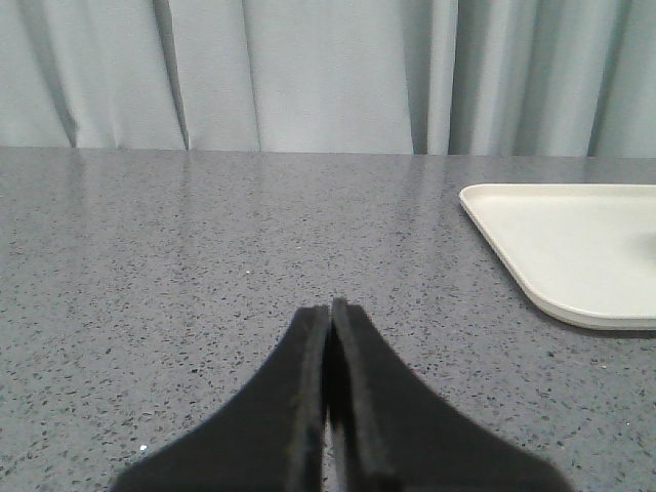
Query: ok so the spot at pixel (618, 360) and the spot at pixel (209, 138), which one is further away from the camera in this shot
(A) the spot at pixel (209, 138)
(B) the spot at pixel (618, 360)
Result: A
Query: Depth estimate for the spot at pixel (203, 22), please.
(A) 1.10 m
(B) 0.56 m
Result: B
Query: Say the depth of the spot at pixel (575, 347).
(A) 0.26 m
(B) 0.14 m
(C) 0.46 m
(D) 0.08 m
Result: A
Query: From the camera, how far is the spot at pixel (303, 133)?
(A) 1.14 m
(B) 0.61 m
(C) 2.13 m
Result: B
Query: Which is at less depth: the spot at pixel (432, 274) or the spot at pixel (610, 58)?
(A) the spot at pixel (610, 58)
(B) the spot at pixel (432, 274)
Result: B
